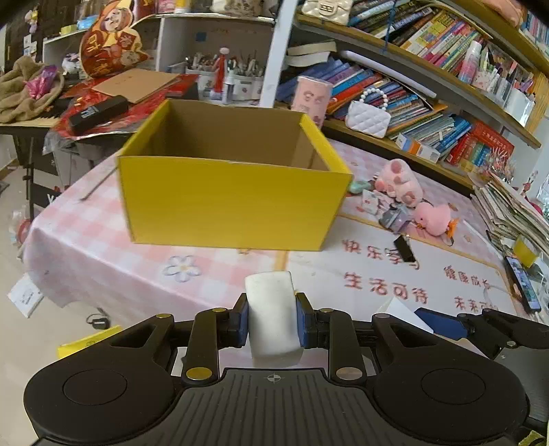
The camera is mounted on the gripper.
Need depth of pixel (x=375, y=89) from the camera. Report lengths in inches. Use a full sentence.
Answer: The estimated depth of pixel (x=375, y=89) from the camera is 24.3 inches.
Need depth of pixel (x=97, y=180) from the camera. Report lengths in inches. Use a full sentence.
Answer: The estimated depth of pixel (x=97, y=180) from the camera is 13.9 inches.
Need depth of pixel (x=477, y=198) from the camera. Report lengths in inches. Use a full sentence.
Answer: The estimated depth of pixel (x=477, y=198) from the camera is 25.6 inches.
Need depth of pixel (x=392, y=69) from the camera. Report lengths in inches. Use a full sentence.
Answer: The estimated depth of pixel (x=392, y=69) from the camera is 22.3 inches.
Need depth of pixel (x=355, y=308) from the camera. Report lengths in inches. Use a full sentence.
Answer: The estimated depth of pixel (x=355, y=308) from the camera is 11.3 inches.
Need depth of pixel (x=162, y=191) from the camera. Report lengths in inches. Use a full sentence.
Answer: The estimated depth of pixel (x=162, y=191) from the camera is 9.4 inches.
